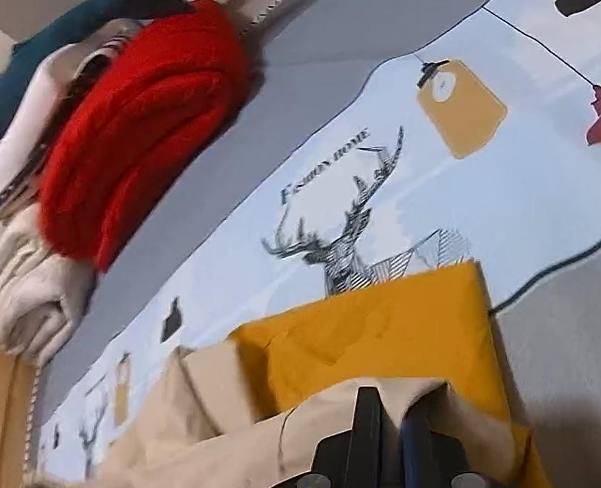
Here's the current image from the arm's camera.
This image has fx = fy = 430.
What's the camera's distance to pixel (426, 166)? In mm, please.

It's 326 mm away.

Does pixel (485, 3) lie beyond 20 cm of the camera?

Yes

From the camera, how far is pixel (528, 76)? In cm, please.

Looks like 28.8 cm.

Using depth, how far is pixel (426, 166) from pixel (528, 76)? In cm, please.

Just about 11.2 cm.

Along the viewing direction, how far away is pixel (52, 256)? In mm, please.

I'd estimate 934 mm.

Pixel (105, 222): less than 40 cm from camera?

No

